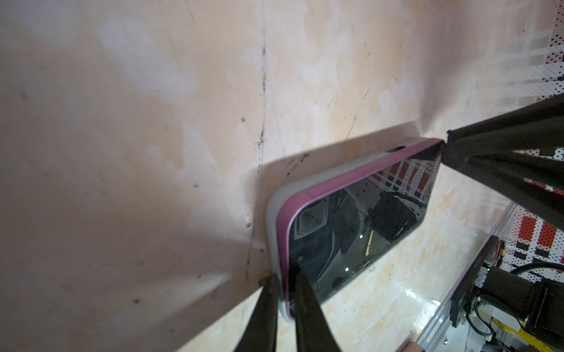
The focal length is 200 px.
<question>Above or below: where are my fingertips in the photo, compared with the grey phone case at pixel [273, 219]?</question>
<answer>below</answer>
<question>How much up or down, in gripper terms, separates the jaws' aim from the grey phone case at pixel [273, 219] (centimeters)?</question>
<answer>up by 3.2 cm</answer>
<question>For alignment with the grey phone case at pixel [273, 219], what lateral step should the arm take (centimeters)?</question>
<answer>left by 0.5 cm</answer>
